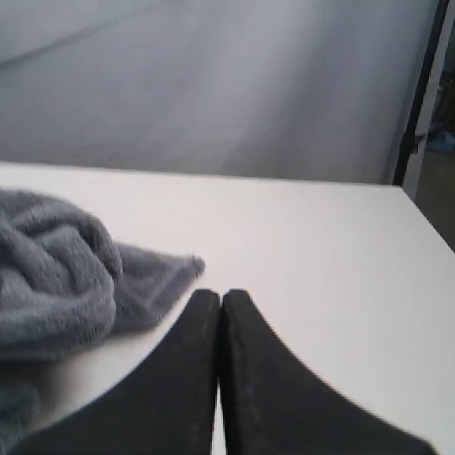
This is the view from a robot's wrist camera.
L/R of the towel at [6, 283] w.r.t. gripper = left
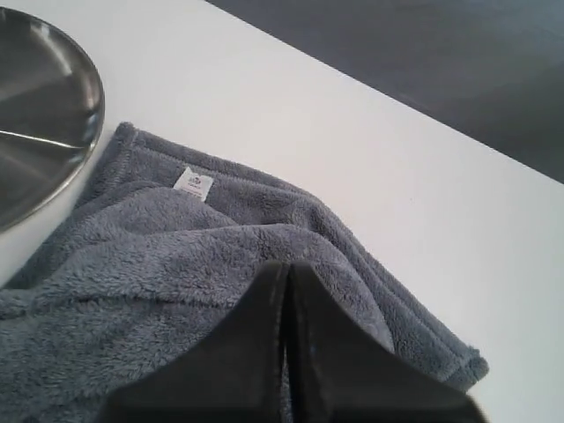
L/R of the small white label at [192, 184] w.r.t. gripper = left
